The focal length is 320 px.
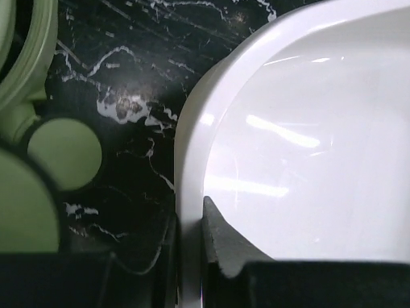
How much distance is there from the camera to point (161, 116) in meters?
0.270

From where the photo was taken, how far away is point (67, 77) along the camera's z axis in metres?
0.244

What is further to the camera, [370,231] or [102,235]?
[102,235]

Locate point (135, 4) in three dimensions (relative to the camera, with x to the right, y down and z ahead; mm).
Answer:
(-57, -123, 258)

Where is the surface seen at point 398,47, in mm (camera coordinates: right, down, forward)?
(105, -58, 175)

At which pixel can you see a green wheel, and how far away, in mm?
(64, 154), 197 mm

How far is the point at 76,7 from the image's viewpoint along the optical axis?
9.59 inches

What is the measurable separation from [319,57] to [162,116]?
14.2 centimetres

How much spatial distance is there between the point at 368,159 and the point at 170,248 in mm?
151

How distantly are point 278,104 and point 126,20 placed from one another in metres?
0.158

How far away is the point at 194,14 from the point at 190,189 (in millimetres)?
209

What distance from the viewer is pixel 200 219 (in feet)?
0.384

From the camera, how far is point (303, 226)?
0.191 metres

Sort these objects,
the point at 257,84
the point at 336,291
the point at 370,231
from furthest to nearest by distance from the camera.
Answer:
the point at 370,231 > the point at 257,84 > the point at 336,291

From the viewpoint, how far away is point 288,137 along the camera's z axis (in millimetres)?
176

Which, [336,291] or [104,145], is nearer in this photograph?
[336,291]

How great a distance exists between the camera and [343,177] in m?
0.192

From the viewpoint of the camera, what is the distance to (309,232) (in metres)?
0.193
